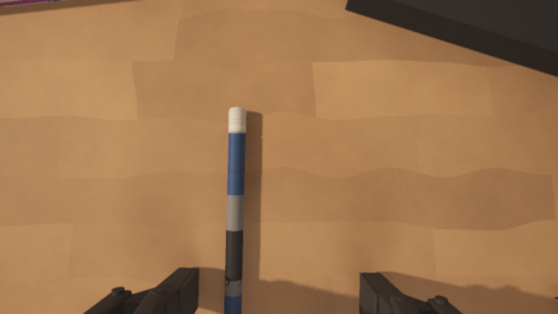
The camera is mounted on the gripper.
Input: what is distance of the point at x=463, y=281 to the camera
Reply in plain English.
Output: In this image, the depth of the point at x=463, y=281 is roughly 15.5 cm.
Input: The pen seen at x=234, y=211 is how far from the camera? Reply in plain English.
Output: The distance between the lens and the pen seen at x=234, y=211 is 14.5 cm.
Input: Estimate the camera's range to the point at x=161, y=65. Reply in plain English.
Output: The distance between the camera and the point at x=161, y=65 comes out to 15.5 cm.
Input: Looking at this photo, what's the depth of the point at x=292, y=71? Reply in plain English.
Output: From where the picture was taken, the point at x=292, y=71 is about 15.7 cm away.
